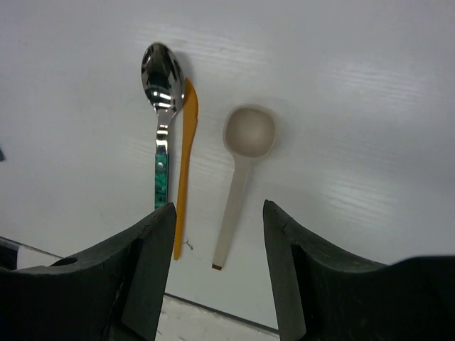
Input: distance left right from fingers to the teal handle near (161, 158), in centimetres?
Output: left: 6.0
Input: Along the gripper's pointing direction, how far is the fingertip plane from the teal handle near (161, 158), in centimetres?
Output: 10.7
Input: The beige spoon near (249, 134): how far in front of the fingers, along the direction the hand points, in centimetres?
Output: 10.3
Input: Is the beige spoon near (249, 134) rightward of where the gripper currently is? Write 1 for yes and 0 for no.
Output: 1
